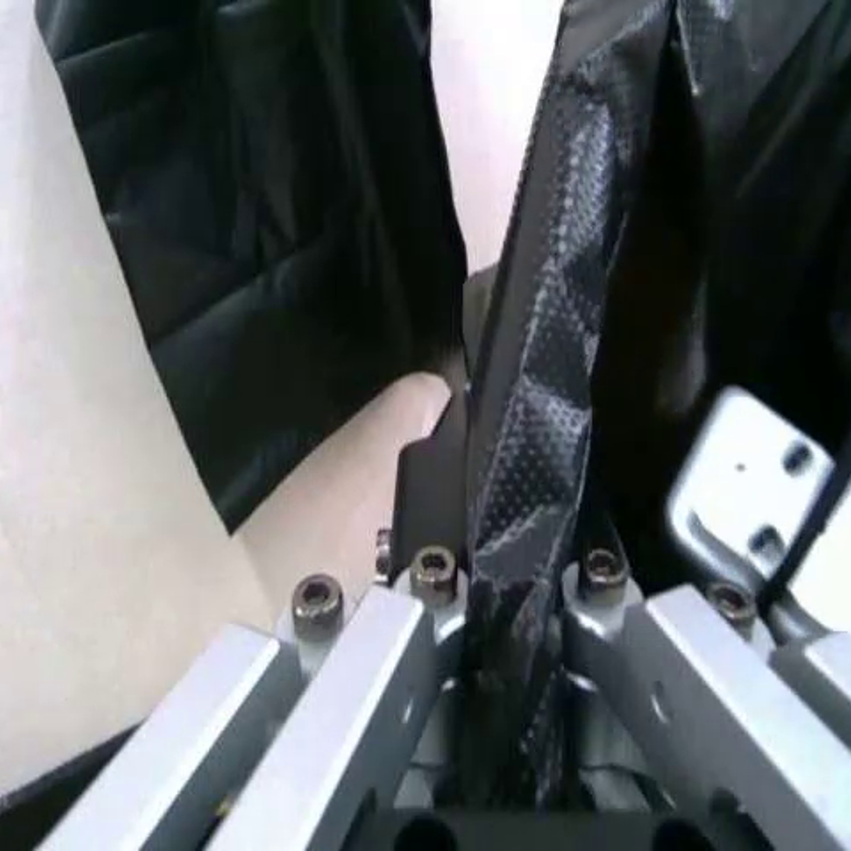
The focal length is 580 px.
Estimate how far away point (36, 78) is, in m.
0.333
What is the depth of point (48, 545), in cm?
42.8
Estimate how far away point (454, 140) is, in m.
0.439
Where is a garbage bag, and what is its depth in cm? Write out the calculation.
Pixel: (261, 137)
Edges: (123, 268), (444, 160)
Span in pixels = √((444 − 123)² + (268 − 160)²) = 339 px
Physical span ≈ 20.3 cm
Depth = focal length × physical span / span in pixels = 580 × 20.3 / 339 = 34.7 cm
